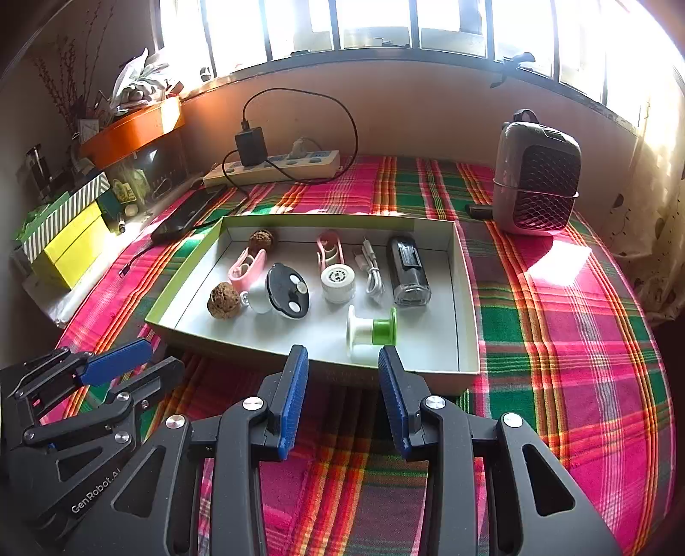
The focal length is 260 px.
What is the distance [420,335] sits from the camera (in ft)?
0.596

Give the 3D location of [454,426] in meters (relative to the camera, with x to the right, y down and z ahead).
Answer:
(0.033, 0.041, 0.065)

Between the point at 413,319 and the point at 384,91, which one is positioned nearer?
the point at 413,319

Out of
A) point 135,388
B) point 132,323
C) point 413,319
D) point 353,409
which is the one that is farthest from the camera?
point 132,323

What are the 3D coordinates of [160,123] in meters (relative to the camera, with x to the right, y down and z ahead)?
(-0.365, -0.332, 0.361)

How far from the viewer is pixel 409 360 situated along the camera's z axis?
170 mm

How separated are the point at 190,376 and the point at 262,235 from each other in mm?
145

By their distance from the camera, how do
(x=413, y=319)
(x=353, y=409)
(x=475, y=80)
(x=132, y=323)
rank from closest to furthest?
(x=353, y=409), (x=413, y=319), (x=132, y=323), (x=475, y=80)

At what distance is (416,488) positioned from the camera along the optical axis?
0.112 m

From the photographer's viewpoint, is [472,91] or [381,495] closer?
[381,495]

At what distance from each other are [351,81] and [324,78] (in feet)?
0.167

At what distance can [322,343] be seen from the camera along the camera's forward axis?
0.186m

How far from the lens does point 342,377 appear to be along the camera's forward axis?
0.480ft

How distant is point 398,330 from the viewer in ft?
0.614

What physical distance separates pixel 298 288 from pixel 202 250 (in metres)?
0.120

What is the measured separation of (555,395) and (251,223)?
0.317 m

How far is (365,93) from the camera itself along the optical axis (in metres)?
0.378

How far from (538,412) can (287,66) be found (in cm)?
60.1

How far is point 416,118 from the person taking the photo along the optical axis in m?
0.393

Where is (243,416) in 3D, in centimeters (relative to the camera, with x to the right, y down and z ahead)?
(-3.0, 4.0, 7.0)

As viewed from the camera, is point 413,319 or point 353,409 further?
point 413,319

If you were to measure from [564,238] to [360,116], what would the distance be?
396 mm

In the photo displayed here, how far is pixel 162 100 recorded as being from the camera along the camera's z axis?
34.1 cm
